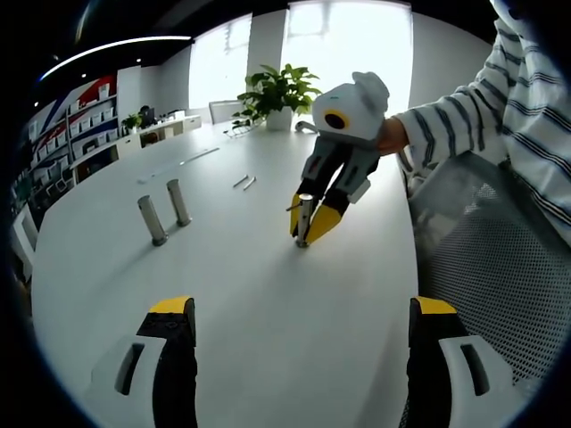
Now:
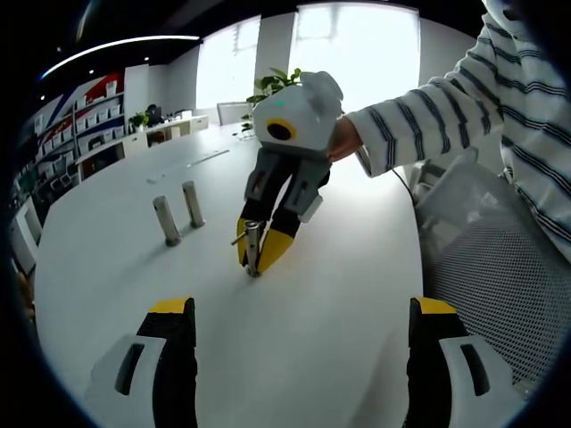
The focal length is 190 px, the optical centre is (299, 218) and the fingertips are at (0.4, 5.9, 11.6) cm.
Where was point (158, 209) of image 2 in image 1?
[143, 208]
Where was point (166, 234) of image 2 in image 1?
[152, 233]
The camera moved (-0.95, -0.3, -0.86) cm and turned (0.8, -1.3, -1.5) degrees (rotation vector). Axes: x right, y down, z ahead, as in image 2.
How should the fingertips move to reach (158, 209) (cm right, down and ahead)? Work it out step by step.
In image 1: (143, 208)
Lens distortion: too large to triangulate
Estimated depth ≈ 18.0 cm
Right of the camera ≈ -16.8 cm
Down from the camera ≈ -1.1 cm
From the fingertips = (right, down, depth) - fingertips = (-16.8, -1.1, 18.0) - (0.4, 5.9, 11.6) = (-17.2, -7.0, 6.4) cm
Would the fingertips close on that exact spot? no
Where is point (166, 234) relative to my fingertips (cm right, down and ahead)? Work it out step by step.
In image 1: (152, 233)
Lens distortion: too large to triangulate
Estimated depth ≈ 20.1 cm
Right of the camera ≈ -17.2 cm
Down from the camera ≈ 2.0 cm
From the fingertips = (right, down, depth) - fingertips = (-17.2, 2.0, 20.1) - (0.4, 5.9, 11.6) = (-17.6, -3.9, 8.5) cm
Would the fingertips close on that exact spot? no
